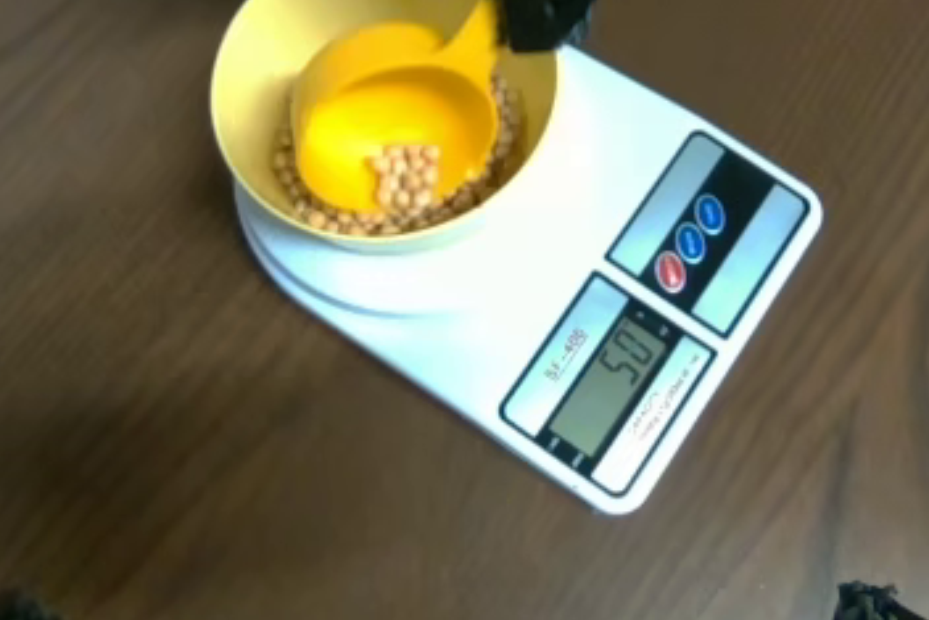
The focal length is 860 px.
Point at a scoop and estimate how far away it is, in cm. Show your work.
Pixel: (394, 91)
Endpoints: (293, 128), (490, 90)
Size in pixels = sqrt((490 - 293)^2 + (128 - 90)^2) = 201 px
Physical size ≈ 6.2 cm
Depth = focal length * physical size / size in pixels = 860 * 6.2 / 201 = 26.5 cm
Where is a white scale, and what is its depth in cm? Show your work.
Pixel: (568, 323)
Endpoints: (415, 384), (622, 74)
Size in pixels = sqrt((622 - 415)^2 + (384 - 74)^2) = 373 px
Physical size ≈ 15.1 cm
Depth = focal length * physical size / size in pixels = 860 * 15.1 / 373 = 34.8 cm
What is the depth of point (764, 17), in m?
0.376
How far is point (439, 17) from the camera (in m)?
0.327
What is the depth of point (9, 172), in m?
0.384
